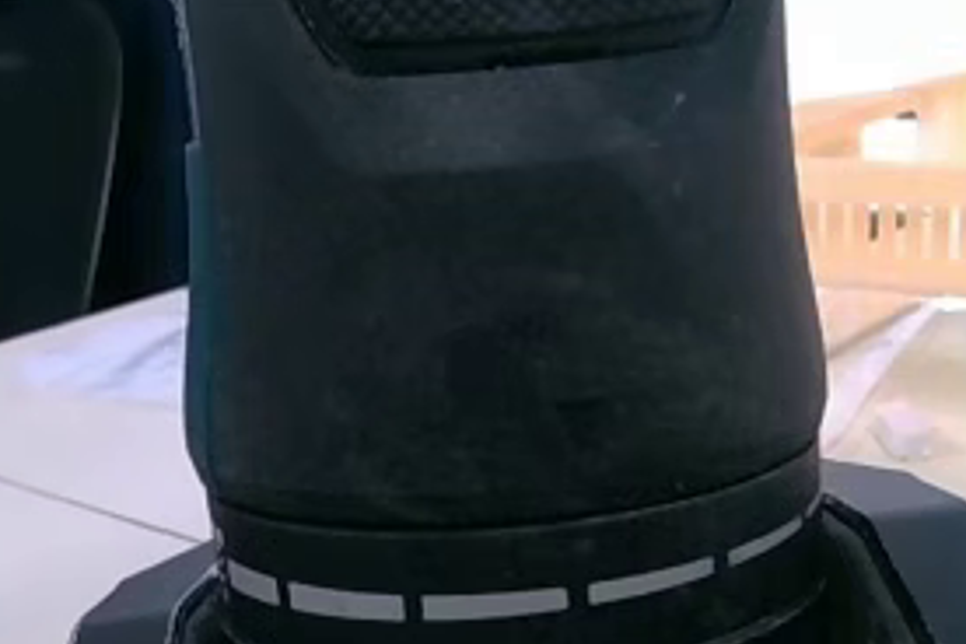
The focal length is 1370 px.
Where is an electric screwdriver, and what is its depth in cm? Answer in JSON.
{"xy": [509, 351], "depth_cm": 6.9}
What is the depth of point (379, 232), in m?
0.068
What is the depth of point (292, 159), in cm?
6.9
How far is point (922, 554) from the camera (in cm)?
7.4
